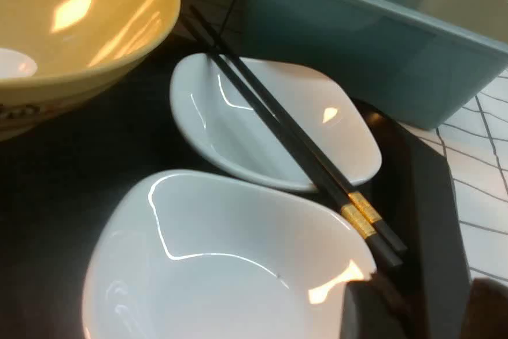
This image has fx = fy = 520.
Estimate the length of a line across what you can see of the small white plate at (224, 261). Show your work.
Actual size ≈ 13.1 cm
Opposite edges: (87, 274), (369, 274)
Apparent size = 369 - 87 = 282 px
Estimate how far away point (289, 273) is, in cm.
27.0
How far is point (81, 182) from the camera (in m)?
0.285
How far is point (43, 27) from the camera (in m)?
0.315
